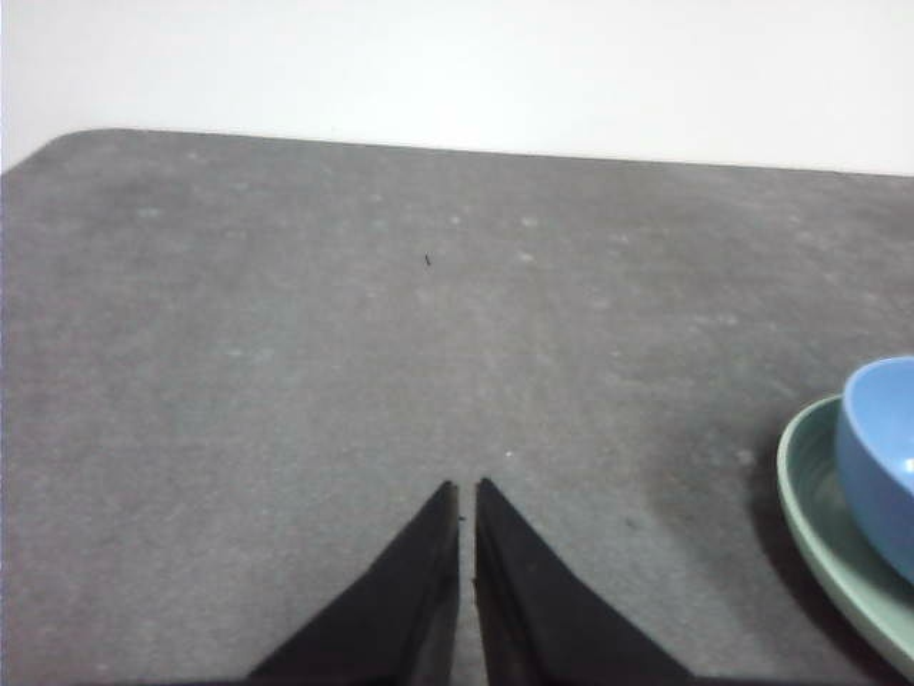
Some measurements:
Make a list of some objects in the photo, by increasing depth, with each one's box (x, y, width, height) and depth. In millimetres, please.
- green plate: [777, 396, 137, 284], 256 mm
- blue bowl: [835, 357, 79, 226], 302 mm

